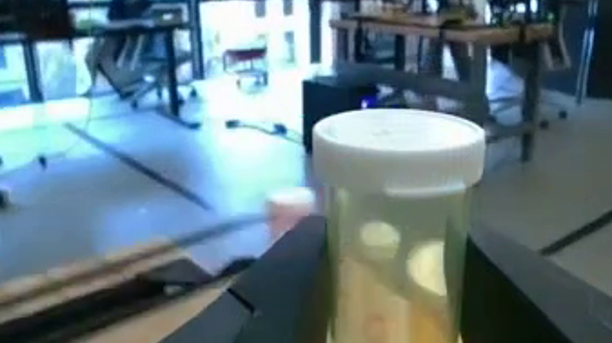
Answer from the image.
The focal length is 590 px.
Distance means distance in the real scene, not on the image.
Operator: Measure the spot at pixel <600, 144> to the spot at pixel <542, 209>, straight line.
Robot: 1.21 m
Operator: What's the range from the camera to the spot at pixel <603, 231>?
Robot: 2.52 m
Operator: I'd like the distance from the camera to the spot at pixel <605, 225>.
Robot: 2.55 m
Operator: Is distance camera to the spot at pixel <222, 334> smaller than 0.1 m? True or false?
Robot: true
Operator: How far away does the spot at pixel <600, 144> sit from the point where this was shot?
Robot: 3.62 m
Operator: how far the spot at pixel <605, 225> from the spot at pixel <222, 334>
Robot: 2.84 m
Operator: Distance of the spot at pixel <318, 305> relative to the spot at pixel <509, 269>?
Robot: 0.03 m
